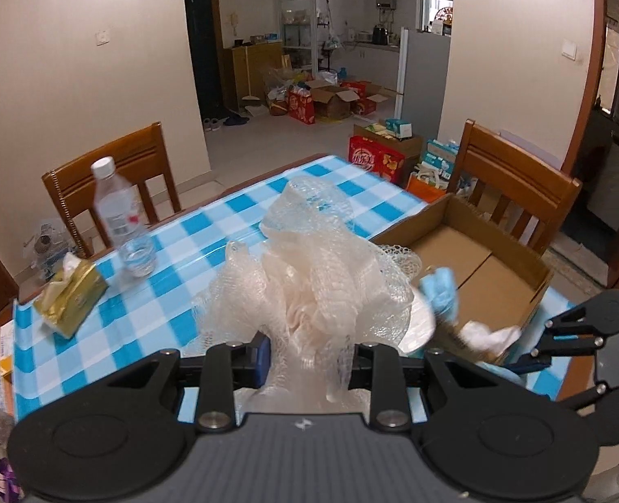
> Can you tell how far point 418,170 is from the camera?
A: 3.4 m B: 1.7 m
B
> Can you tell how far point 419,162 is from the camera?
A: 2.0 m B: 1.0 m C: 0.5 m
A
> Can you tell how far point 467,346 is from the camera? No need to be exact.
0.3 m
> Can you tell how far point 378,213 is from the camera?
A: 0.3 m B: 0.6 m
B
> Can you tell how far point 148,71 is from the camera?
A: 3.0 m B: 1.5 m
B
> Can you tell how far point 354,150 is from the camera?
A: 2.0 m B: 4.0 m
A
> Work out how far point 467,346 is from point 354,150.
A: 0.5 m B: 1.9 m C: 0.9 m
B
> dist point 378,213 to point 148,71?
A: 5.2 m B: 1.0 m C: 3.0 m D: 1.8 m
D
